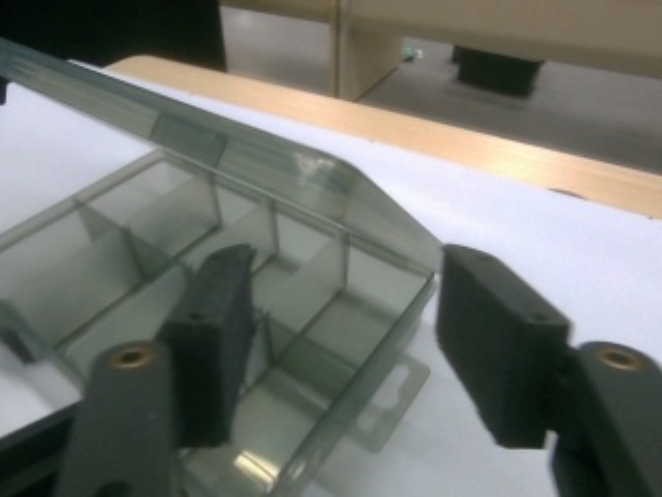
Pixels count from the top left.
Which one's further back, the spot at pixel (34, 181) or the spot at pixel (540, 255)? Answer in JSON.
=> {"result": "spot at pixel (34, 181)"}
Please tell me the depth of the spot at pixel (69, 199) as seen from the camera. I need it in inches. Answer in JSON.
=> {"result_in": 9.5}
Camera-to-spot at pixel (241, 63) range? I need it in inches. Answer in JSON.
=> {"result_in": 88.2}
